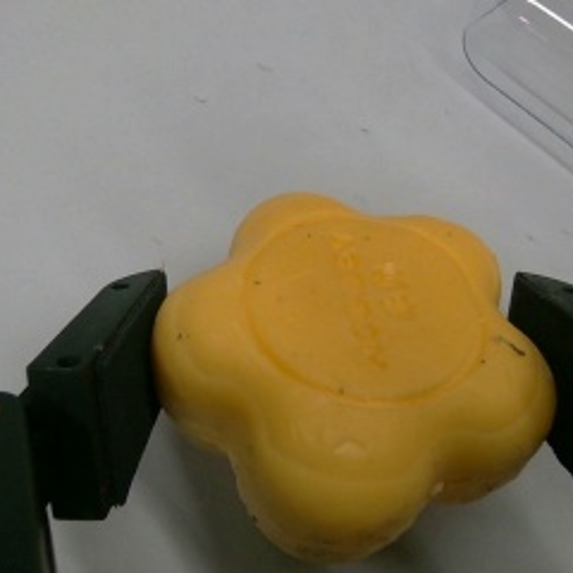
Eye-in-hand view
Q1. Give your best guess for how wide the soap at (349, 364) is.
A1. Close to 0.053 metres.

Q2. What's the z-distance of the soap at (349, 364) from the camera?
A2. Somewhere near 0.070 metres.

